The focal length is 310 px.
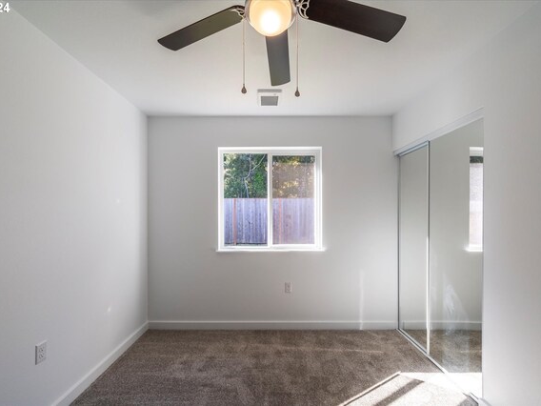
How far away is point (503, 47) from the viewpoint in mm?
1828

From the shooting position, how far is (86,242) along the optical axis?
7.67 ft

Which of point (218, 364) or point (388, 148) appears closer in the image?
point (218, 364)

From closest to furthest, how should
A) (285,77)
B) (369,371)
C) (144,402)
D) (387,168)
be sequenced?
(285,77) → (144,402) → (369,371) → (387,168)

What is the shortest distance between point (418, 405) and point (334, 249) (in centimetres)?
165

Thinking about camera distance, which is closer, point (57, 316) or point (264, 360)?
point (57, 316)

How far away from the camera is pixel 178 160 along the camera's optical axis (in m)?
3.52

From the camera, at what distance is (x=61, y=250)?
2054 mm

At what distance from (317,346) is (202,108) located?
2701 millimetres

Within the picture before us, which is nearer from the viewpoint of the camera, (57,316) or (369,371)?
(57,316)

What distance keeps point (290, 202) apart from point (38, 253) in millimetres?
2452

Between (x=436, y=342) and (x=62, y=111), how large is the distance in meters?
3.47

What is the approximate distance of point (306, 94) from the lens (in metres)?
2.84

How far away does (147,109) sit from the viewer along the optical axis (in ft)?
10.7

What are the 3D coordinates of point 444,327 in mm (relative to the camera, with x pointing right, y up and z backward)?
(1451, -1036, -2542)

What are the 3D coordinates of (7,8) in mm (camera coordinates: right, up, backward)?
(-1384, 1025, -1609)

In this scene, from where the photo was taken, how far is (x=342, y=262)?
3.50 m

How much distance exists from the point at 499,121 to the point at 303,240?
2.25 m

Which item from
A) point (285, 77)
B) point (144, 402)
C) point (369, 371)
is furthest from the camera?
point (369, 371)

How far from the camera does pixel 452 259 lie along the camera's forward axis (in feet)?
7.87

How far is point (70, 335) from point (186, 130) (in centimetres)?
228

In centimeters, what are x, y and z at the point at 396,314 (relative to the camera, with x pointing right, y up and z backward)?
(144, -128, -348)

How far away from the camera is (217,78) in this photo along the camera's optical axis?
248 cm
